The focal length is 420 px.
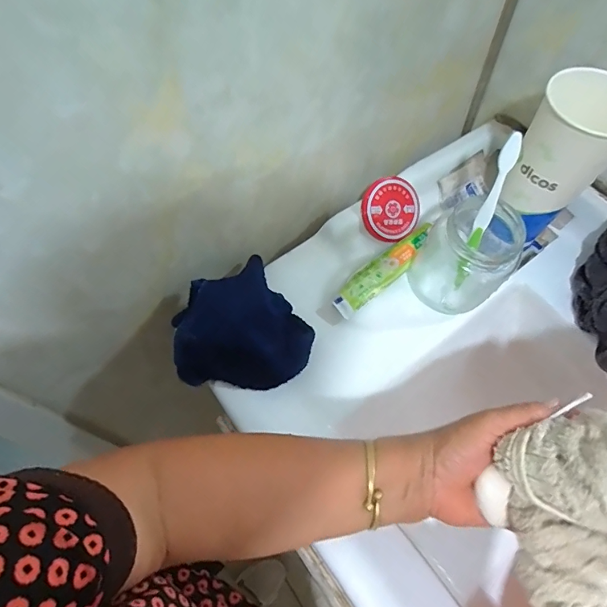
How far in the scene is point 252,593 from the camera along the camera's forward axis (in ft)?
3.498

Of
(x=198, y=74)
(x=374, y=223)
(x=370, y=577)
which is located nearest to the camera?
(x=198, y=74)

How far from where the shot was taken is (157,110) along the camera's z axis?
29.7 cm

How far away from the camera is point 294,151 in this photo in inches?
16.13

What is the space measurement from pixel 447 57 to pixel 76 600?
54.0 cm

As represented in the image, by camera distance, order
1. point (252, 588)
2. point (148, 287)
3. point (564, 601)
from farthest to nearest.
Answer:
point (252, 588) → point (148, 287) → point (564, 601)

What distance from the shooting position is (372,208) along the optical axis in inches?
18.28

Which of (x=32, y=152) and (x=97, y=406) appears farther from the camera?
(x=97, y=406)

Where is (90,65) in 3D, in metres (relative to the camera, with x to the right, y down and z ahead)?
(-0.127, -0.143, 0.253)

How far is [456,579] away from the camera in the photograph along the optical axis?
464 millimetres

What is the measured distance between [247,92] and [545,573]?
1.259 ft

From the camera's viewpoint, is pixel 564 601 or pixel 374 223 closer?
pixel 564 601

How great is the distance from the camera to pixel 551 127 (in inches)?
14.43

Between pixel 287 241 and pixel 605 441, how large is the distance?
0.361m

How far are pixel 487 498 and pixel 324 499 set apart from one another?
110 mm

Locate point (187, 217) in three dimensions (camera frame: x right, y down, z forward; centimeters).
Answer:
(-10.7, -7.9, 38.9)

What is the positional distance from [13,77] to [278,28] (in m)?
0.176

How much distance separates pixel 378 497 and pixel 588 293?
1.059 ft

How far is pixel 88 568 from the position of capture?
203mm

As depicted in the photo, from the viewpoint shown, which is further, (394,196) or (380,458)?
(394,196)

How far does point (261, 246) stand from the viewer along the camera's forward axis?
484 mm

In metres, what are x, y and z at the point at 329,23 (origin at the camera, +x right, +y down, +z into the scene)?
(0.021, -0.218, 0.329)

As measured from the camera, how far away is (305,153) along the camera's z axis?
1.381ft
